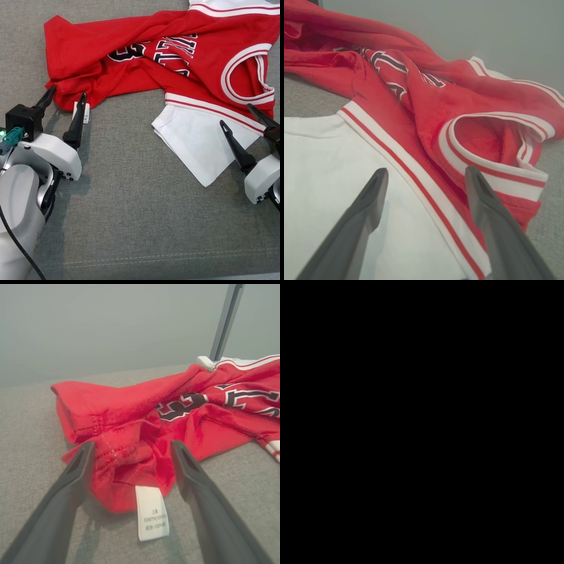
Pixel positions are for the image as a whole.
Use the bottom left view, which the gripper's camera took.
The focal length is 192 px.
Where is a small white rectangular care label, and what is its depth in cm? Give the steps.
Location: (151, 513)
Edges: (150, 487), (154, 538)
Apparent span = √((154 - 150)² + (538 - 487)²) = 51 px
Physical span ≈ 3.1 cm
Depth = focal length × physical span / apparent span = 192 × 3.1 / 51 = 11.7 cm
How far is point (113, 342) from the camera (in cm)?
57.8
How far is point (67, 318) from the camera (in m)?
0.50
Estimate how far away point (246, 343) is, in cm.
73.6
